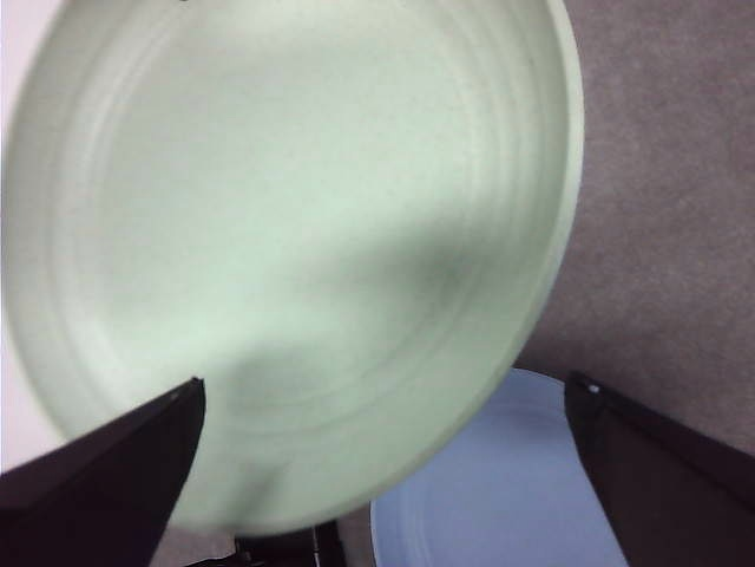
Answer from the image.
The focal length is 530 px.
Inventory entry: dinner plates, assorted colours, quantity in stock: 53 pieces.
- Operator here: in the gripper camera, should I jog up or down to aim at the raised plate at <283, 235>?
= up
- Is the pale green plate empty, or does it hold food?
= It is empty.
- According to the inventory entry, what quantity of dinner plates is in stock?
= 53 pieces
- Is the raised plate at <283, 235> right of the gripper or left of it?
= left
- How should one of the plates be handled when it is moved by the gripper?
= Grip the plate firmly by its rim and keep it steady so that it does not slip or strike anything nearby.
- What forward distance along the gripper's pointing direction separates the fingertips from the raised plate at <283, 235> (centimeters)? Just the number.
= 7.3
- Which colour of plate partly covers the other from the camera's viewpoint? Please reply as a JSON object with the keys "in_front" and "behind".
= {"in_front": "pale green plate", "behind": "light blue plate"}
